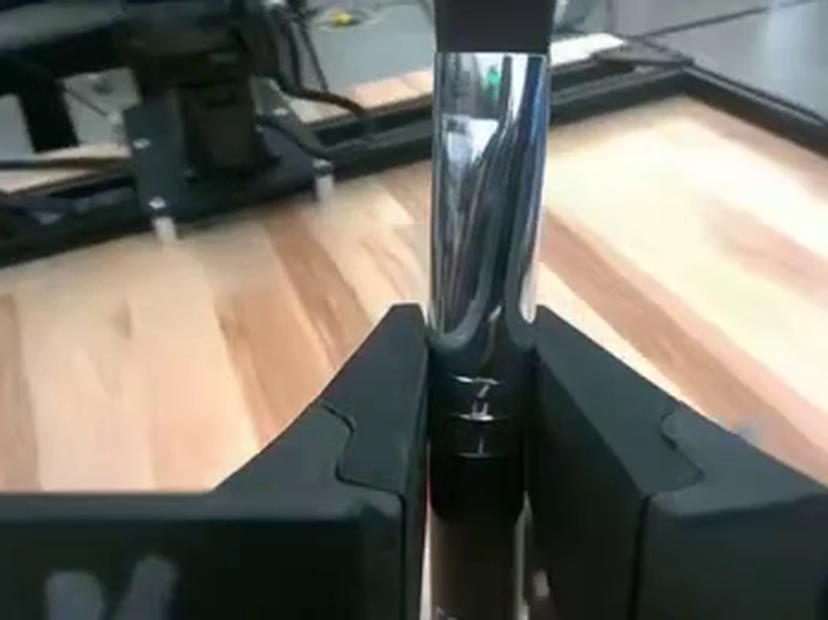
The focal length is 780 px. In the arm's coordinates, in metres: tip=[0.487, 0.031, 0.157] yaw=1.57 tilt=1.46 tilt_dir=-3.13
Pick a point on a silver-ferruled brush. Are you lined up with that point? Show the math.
Silver-ferruled brush: at (490, 32)
Going straight down, the gripper lands: below the picture
Error right in the picture: about 0.002 m
Error up in the picture: about -0.009 m, after correcting for the viewing angle (in raw pixels, the point is above the landing spot)
Picture right, in the arm's axes = (cos(yaw), sin(yaw)) = (cos(1.57), sin(1.57)) = (0.001, 1.000)
Picture up, in the arm's axes = (-sin(yaw), cos(yaw)) = (-1.000, 0.001)
Move = error right * picture right + error up * picture up = 0.002 * (0.001, 1.000) + (-0.009) * (-1.000, 0.001) = (0.009, 0.002) m
Target = tip + move = (0.487, 0.031) + (0.009, 0.002) = (0.496, 0.033) m
Length of the move = sqrt(0.009^2 + 0.002^2) = 0.009 m
Lined up (within 0.02 m)? 0.009 < 0.02, so yes
